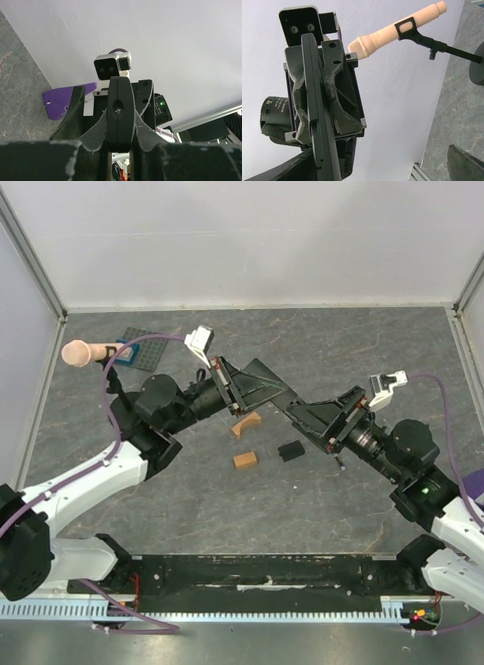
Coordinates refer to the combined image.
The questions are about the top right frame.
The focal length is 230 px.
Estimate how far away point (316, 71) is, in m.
0.155
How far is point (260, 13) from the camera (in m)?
0.700
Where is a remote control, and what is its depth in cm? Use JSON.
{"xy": [322, 141], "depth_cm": 12.1}
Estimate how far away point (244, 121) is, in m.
0.739
